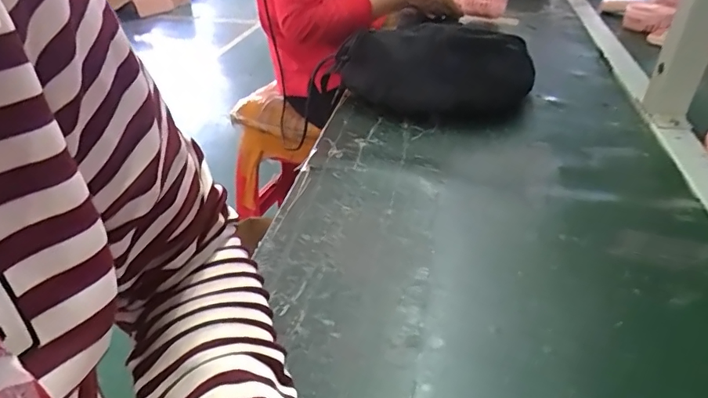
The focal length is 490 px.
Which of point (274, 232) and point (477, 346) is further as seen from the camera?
point (274, 232)

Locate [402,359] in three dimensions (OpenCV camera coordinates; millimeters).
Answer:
(33, 107, 328)

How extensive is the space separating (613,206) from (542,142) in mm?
130

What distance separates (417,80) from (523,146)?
16.0 centimetres

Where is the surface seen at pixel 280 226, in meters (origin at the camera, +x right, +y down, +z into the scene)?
(-0.066, 0.025, 0.443)

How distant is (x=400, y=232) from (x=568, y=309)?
148mm

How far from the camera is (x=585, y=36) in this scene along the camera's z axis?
868mm

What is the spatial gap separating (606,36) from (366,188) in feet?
1.989

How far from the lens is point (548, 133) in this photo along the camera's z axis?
1.929 feet

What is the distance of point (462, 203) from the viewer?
1.562 ft

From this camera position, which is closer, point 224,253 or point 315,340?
point 224,253

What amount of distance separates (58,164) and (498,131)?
52.8 cm

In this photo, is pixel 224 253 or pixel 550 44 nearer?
pixel 224 253

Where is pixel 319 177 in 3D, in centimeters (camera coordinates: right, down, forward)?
(-3.6, -2.2, 50.6)

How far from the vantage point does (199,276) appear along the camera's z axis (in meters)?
0.277

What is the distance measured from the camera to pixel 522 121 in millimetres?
607

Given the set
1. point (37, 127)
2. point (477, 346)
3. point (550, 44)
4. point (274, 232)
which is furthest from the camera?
point (550, 44)

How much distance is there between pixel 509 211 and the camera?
461mm

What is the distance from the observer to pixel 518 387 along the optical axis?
31.2 centimetres

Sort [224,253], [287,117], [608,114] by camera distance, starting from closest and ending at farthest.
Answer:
[224,253] → [608,114] → [287,117]

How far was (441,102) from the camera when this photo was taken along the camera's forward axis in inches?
24.67

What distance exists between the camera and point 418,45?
58.9cm

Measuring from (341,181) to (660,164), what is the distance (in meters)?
0.337
